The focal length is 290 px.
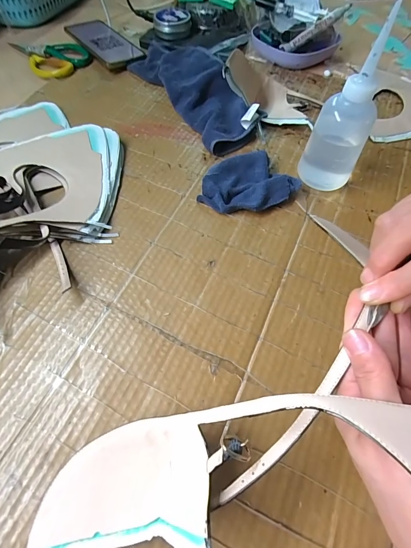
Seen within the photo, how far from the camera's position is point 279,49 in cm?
48.6

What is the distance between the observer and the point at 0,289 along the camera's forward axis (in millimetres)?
303

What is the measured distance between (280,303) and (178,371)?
120mm

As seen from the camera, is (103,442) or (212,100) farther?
(212,100)

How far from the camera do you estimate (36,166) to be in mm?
361

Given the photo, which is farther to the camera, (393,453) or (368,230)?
(368,230)

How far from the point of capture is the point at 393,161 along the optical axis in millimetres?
396

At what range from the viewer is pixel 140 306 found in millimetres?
292

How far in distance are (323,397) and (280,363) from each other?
4.40 inches

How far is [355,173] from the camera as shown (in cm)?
38.2

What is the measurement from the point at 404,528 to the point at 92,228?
0.33m

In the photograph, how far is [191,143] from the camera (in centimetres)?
41.3

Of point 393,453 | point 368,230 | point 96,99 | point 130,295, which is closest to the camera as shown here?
point 393,453

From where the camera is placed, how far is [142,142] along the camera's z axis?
41.3 centimetres

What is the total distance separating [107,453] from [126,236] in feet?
0.70

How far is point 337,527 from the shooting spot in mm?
206

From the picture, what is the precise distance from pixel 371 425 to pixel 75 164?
395 millimetres

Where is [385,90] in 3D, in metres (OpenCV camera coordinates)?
(0.291, -0.298, 0.469)

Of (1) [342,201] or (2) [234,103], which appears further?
(2) [234,103]

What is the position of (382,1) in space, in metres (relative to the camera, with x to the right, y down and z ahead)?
(0.411, -0.634, 0.673)

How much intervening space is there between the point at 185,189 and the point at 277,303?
0.609 feet

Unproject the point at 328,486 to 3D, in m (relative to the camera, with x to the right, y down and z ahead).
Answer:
(0.093, 0.160, 0.218)

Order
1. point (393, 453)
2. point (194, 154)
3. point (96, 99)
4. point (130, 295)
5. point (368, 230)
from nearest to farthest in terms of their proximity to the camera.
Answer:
1. point (393, 453)
2. point (130, 295)
3. point (368, 230)
4. point (194, 154)
5. point (96, 99)
